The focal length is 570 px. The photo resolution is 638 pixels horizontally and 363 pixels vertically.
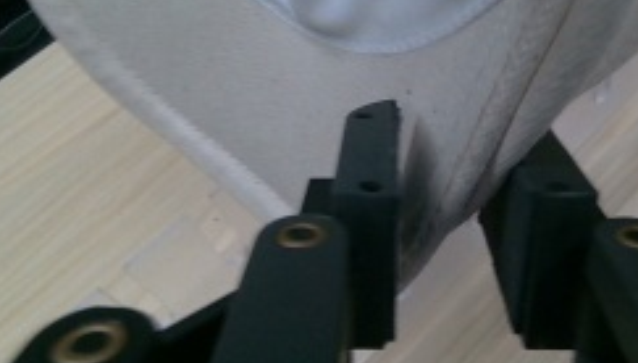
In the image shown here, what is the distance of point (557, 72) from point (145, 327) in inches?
2.57

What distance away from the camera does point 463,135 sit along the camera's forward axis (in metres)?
0.093

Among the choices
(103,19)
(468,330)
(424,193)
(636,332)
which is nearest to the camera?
(636,332)

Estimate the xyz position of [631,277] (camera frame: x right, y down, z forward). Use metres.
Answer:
(0.037, 0.011, 0.063)

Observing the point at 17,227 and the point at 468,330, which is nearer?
the point at 468,330

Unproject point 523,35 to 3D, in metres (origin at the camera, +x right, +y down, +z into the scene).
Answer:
(0.031, -0.022, 0.083)

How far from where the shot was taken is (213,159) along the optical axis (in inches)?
7.43

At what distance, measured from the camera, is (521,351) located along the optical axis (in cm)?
21.7

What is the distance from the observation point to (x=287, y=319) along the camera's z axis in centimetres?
6.3

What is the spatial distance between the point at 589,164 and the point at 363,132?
185 mm

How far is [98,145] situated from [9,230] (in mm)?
66

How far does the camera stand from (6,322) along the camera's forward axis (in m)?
0.318

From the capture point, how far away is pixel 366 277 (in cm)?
8.3

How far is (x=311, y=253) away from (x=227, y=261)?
22.2 centimetres

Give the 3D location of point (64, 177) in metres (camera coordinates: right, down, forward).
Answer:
(-0.149, -0.003, 0.364)

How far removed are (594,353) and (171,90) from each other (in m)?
0.150

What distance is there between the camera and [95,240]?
1.072ft

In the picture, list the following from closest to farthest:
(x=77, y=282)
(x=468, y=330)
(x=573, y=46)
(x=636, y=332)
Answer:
(x=636, y=332) → (x=573, y=46) → (x=468, y=330) → (x=77, y=282)

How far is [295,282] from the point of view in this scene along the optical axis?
0.226 feet

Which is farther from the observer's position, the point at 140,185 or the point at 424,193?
the point at 140,185

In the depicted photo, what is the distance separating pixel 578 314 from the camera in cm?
7.9

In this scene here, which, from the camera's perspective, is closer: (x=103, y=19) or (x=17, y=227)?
(x=103, y=19)
